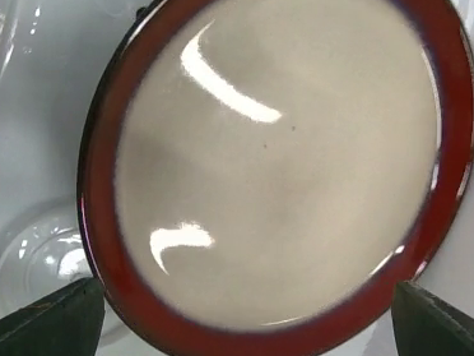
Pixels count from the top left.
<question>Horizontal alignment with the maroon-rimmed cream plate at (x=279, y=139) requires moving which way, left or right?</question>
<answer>right</answer>
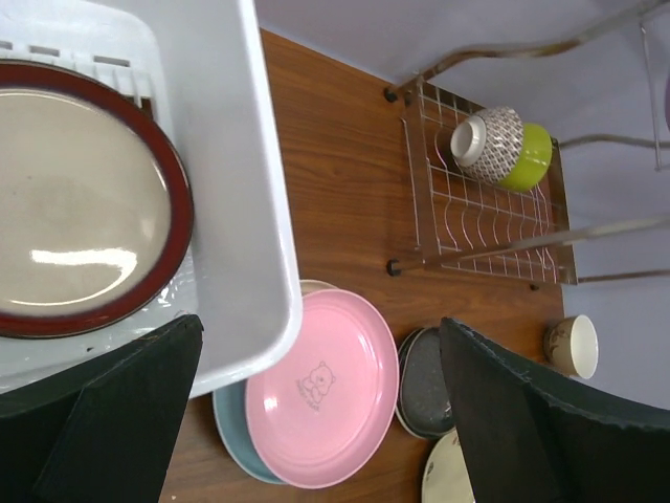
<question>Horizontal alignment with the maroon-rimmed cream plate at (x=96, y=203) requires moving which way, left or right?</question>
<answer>left</answer>
